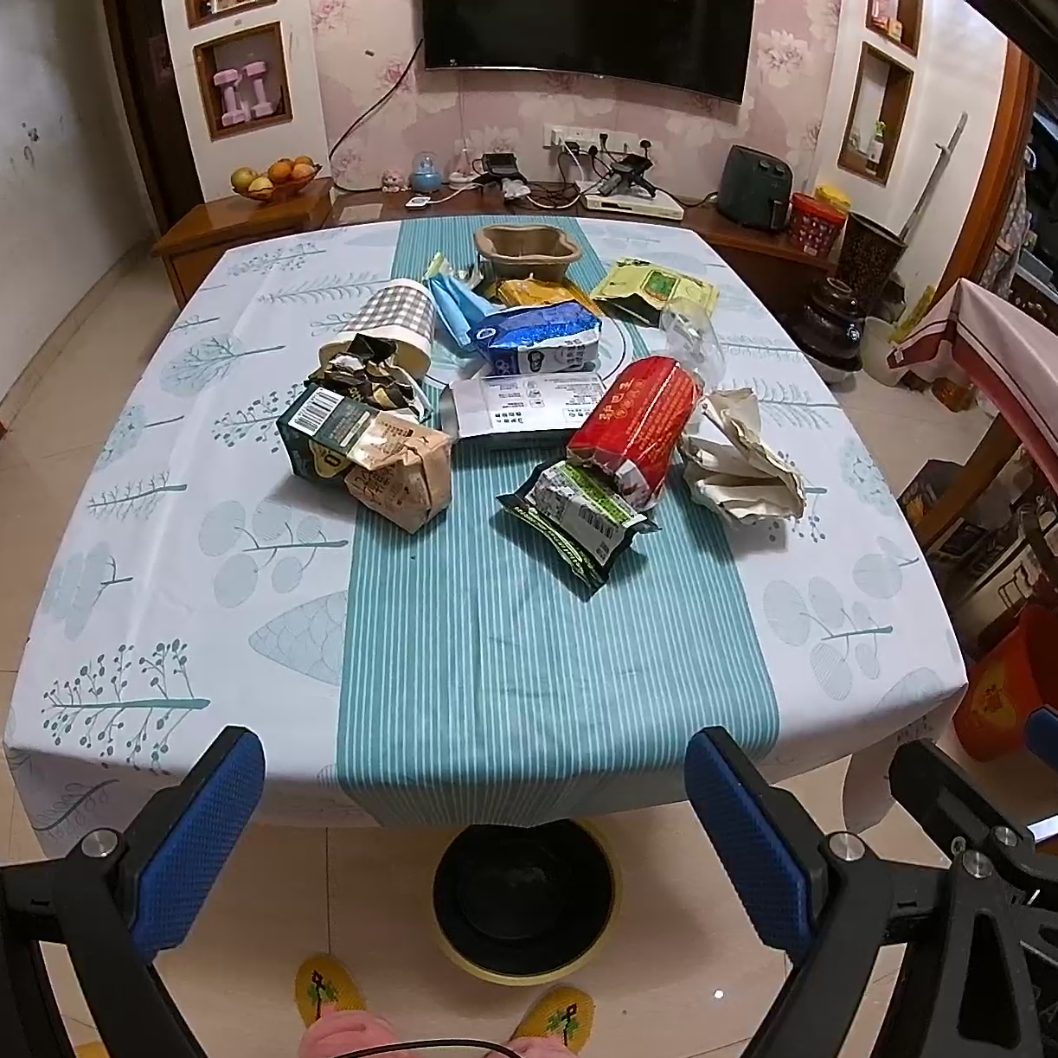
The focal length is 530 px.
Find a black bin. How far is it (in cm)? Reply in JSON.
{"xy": [524, 900], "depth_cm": 70.2}
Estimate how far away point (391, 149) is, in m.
1.343
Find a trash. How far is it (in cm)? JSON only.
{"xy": [533, 407], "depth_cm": 33.2}
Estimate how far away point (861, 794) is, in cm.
36.2
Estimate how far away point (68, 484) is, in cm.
127.4
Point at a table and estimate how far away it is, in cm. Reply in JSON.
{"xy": [126, 606], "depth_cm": 28.6}
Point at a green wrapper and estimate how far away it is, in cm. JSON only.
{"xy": [580, 520], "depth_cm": 29.5}
